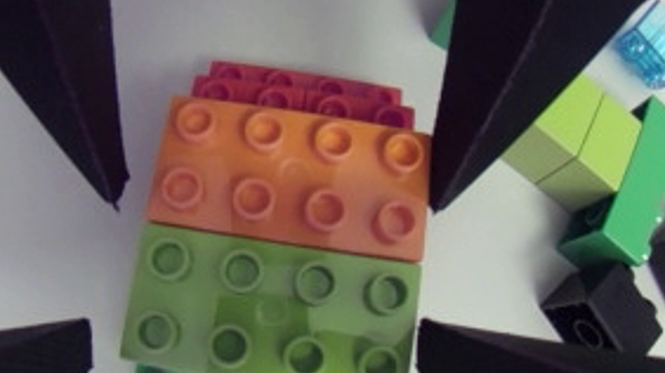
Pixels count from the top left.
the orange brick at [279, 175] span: 6.0 cm
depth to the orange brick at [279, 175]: 11.7 cm
